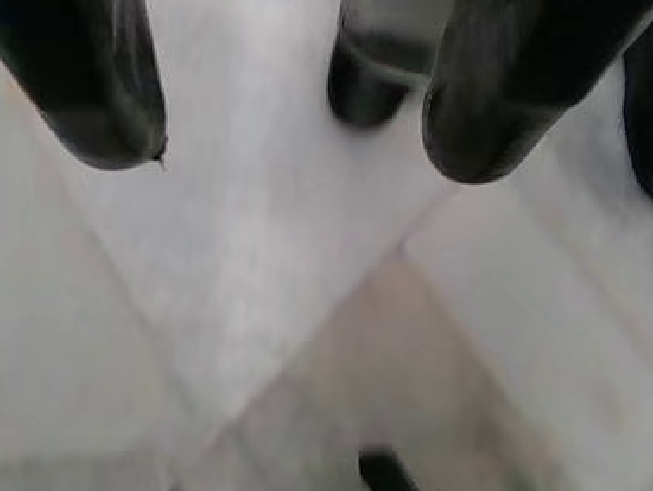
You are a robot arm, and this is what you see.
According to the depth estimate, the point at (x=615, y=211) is 24.2 inches from the camera.
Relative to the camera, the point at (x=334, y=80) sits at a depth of 22.6 inches.
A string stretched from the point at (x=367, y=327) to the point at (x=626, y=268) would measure 9.0 inches.
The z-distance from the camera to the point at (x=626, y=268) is 24.3 inches.
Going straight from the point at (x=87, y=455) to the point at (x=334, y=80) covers 15.0 inches.
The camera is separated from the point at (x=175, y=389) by 23.5 inches.
